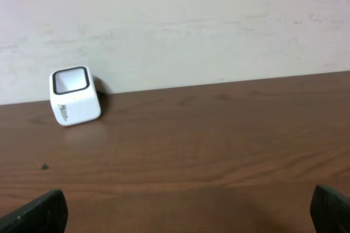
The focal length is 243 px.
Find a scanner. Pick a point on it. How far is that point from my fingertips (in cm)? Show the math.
Where the fingertips would meet: at (184, 209), depth ≈ 9.5 cm
Scanner: at (74, 97), depth ≈ 46.6 cm
Ahead = object depth − fingertip depth = 46.6 − 9.5 = 37.1 cm
Right of the fingertips ≈ -21.4 cm
Down from the fingertips ≈ -8.0 cm
Straight-line distance = √(ahead² + right² + down²) = √(37.1² + (-21.4)² + (-8.0)²) = 43.6 cm
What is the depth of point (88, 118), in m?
0.491
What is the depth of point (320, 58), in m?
0.577
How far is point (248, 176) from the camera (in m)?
0.322
